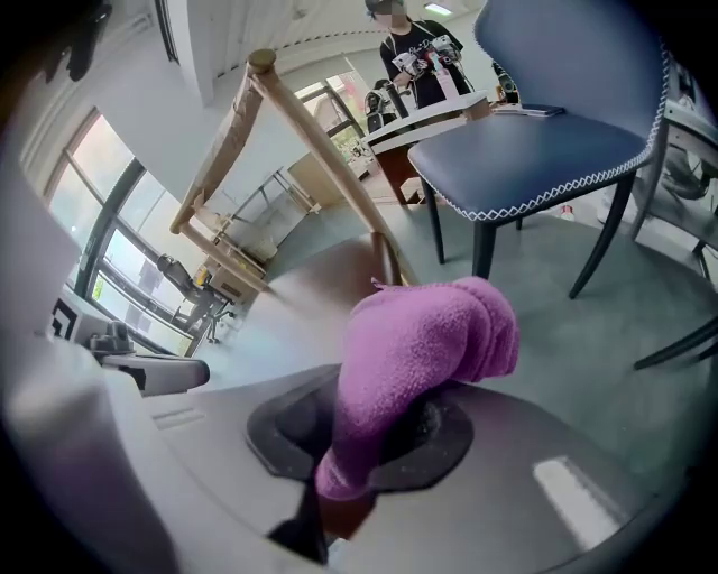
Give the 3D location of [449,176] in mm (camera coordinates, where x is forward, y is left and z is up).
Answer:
(202, -120, 153)

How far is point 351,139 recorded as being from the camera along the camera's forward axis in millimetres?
2645

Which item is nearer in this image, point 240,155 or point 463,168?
point 463,168

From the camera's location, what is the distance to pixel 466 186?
0.564ft

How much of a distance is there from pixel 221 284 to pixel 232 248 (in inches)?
16.62

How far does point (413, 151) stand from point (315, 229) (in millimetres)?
1550

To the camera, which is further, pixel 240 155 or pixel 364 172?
pixel 364 172

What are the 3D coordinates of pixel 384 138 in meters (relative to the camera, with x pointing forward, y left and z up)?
(0.693, -0.102, 0.732)

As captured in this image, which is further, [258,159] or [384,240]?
[258,159]

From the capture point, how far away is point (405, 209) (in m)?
0.98

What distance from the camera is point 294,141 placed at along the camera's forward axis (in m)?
1.98

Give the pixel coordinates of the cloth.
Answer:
[426, 348]

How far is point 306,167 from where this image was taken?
7.221ft

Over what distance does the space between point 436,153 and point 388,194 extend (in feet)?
4.55

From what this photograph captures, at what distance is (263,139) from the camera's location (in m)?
1.73

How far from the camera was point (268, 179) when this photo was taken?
5.337 feet

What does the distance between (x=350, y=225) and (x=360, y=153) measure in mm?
2370

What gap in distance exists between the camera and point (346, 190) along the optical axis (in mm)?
191
